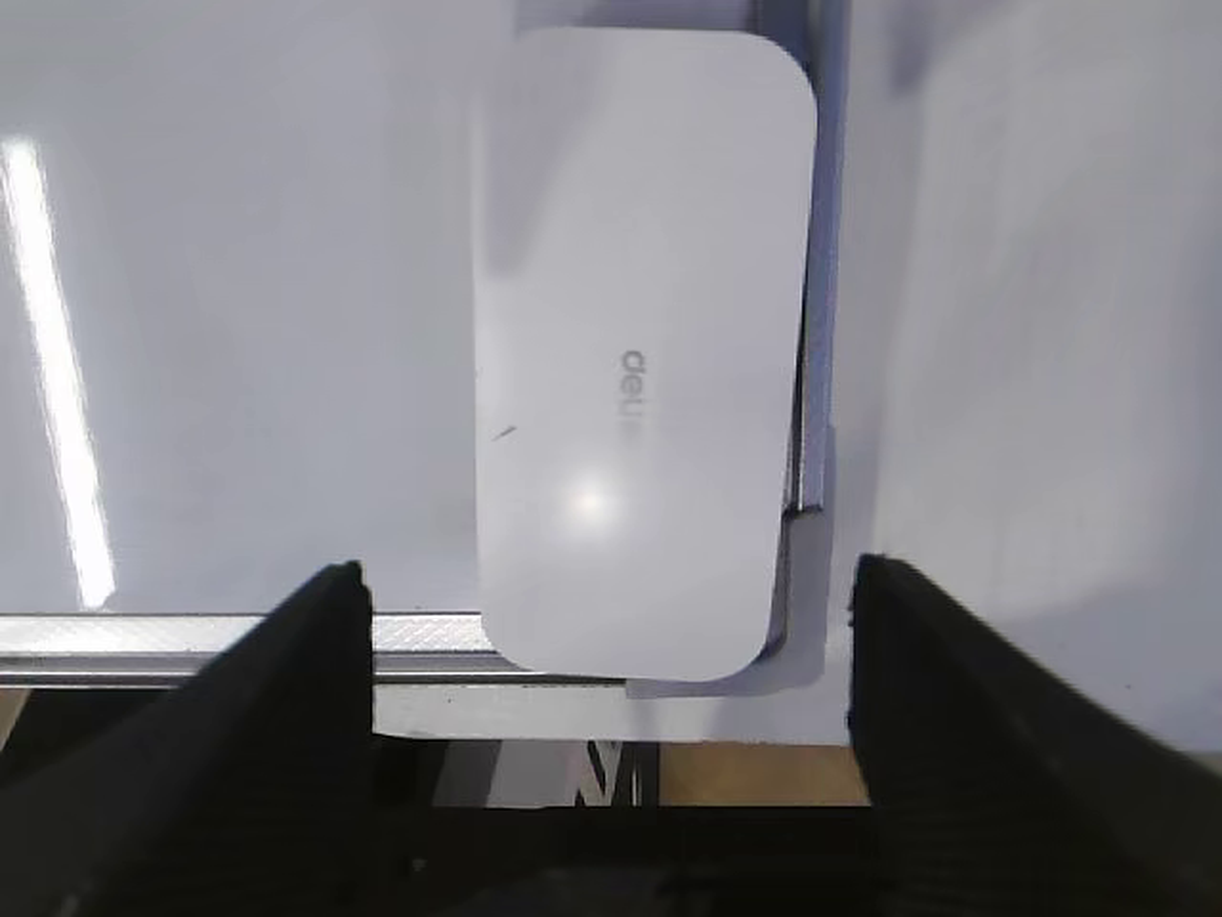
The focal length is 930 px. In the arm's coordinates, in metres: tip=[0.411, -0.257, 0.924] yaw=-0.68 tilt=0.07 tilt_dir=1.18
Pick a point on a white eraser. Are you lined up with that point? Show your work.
White eraser: pixel (642, 344)
Where the gripper would land: (606, 438)
Error right in the image ≈ 0.007 m
Error up in the image ≈ 0.018 m
Image right, in the arm's axes = (cos(yaw), sin(yaw)) = (cos(-0.68), sin(-0.68)) = (0.778, -0.629)
Image up, in the arm's axes = (-sin(yaw), cos(yaw)) = (0.629, 0.778)
Move = error right * image right + error up * image up = 0.007 * (0.778, -0.629) + 0.018 * (0.629, 0.778) = (0.017, 0.010) m
New position = tip + move = (0.411, -0.257) + (0.017, 0.010) = (0.428, -0.247) m
Distance to move = sqrt(0.017^2 + 0.010^2) = 0.01972 m
Lined up (within 0.02 m)? 0.01972 < 0.02, so yes
